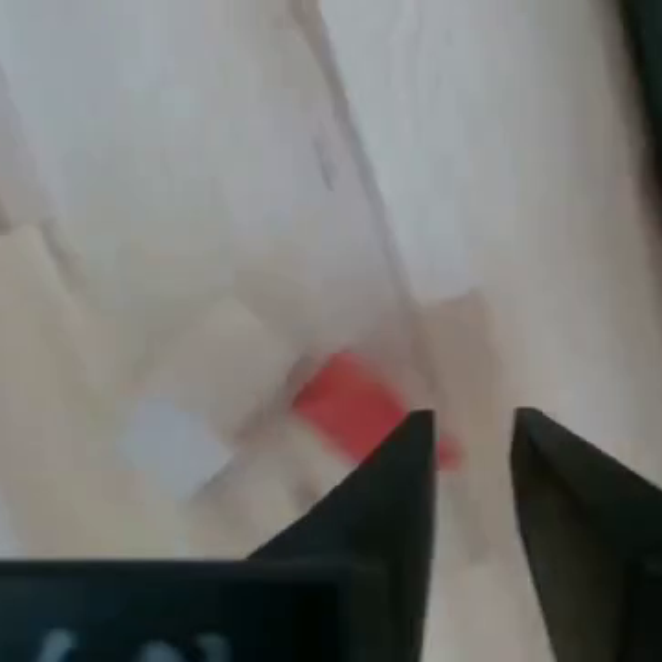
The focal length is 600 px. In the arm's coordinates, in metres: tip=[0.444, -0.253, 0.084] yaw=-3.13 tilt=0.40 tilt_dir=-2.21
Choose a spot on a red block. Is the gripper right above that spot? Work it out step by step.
Red block: pixel (348, 405)
Where the gripper would land: (387, 381)
Offset right in the image ≈ -0.012 m
Offset up in the image ≈ -0.007 m
Image right, in the arm's axes = (cos(yaw), sin(yaw)) = (cos(-3.13), sin(-3.13)) = (-1.000, -0.012)
Image up, in the arm's axes = (-sin(yaw), cos(yaw)) = (0.012, -1.000)
Move = offset right * image right + offset up * image up = -0.012 * (-1.000, -0.012) + (-0.007) * (0.012, -1.000) = (0.012, 0.007) m
New position = tip + move = (0.444, -0.253) + (0.012, 0.007) = (0.456, -0.246) m
Distance to move = sqrt(0.012^2 + 0.007^2) = 0.014 m
Lined up (within 0.02 m)? 0.014 < 0.02, so yes
